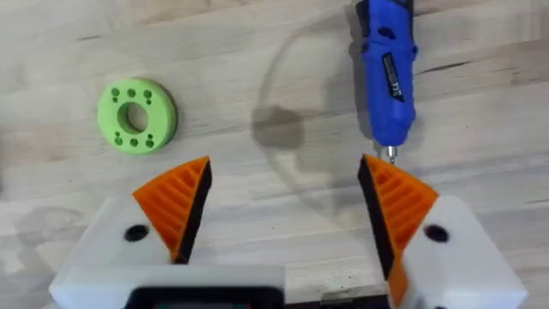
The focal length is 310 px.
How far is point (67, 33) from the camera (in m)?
0.369
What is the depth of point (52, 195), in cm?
42.0
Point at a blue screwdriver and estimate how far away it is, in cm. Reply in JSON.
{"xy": [386, 15], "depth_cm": 30.2}
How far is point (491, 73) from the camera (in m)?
0.340
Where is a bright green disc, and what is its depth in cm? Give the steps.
Pixel: (138, 91)
Endpoints: (98, 116), (176, 116)
Apparent size = 176 - 98 = 78 px
Actual size ≈ 9.1 cm
Distance from the camera = focal length * actual size / apparent size = 310 * 9.1 / 78 = 36.2 cm
